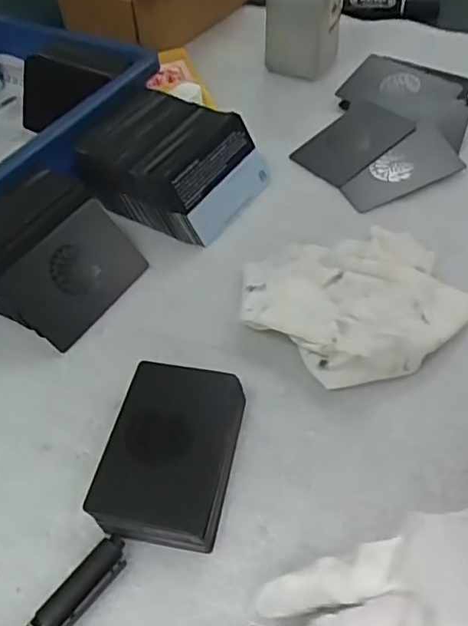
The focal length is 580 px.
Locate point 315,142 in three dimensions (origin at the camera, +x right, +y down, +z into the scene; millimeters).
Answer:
(63, -131, 458)

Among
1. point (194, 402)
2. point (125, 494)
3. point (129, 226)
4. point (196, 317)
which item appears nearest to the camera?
point (125, 494)

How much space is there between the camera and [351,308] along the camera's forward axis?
334mm

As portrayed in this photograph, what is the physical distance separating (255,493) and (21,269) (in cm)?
18.9

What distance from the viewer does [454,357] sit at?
0.323 metres

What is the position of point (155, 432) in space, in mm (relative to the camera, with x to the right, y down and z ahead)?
(-39, 59, 284)

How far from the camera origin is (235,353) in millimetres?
337

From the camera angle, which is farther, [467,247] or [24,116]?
[24,116]

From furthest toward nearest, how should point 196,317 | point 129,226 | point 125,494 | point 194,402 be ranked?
point 129,226 > point 196,317 > point 194,402 > point 125,494

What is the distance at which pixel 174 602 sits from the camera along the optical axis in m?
0.249

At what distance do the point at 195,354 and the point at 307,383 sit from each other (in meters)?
0.068

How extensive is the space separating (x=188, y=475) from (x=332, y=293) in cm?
13.6

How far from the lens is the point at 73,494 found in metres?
0.285

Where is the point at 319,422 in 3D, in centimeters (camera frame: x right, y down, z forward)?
(4.5, 5.7, 30.5)

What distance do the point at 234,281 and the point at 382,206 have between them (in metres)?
0.123

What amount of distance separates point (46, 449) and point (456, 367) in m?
0.225

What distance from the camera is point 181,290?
1.223ft

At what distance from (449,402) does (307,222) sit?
0.156 meters

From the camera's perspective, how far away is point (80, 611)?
244mm

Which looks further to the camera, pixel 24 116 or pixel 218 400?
pixel 24 116

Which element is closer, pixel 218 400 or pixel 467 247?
pixel 218 400

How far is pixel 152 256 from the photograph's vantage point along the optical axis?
39.4 cm

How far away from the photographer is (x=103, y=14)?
53.6cm
